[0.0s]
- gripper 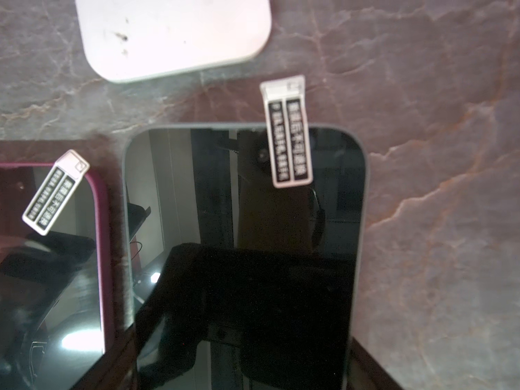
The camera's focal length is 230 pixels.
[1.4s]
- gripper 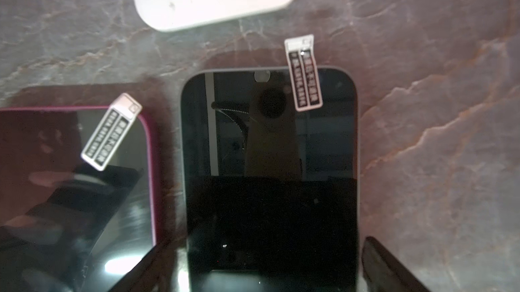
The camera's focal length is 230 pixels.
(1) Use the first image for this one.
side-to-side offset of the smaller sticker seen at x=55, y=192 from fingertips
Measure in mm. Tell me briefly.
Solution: Maybe 64 millimetres left.
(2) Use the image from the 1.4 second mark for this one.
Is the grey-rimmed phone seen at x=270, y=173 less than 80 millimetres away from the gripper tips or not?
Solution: yep
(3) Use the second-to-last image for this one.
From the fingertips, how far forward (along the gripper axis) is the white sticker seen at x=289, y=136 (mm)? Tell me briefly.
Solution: Roughly 19 millimetres ahead of the tips.
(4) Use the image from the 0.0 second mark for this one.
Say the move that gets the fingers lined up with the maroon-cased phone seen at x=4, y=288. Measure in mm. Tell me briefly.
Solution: 87 millimetres left and 22 millimetres up, roughly.
